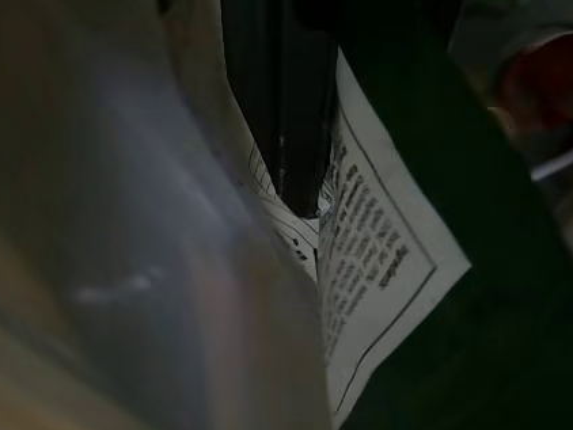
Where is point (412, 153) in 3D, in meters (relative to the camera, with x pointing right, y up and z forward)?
(0.014, 0.007, 0.062)

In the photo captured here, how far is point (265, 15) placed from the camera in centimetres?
6.5

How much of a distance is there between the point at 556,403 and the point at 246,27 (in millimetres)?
59

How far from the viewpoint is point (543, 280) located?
0.205 ft

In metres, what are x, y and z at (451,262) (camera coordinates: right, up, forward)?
(0.019, -0.006, 0.062)

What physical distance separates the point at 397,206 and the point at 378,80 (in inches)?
0.57

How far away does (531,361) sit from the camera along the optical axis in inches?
2.50

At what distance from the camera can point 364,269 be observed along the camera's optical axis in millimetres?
70

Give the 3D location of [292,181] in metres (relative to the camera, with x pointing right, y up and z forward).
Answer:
(0.001, 0.005, 0.083)

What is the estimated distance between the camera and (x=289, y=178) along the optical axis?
0.083m

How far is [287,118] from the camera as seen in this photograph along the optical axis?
74 mm

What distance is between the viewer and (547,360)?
0.063 m

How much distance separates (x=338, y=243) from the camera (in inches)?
2.96

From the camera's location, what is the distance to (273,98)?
0.072m
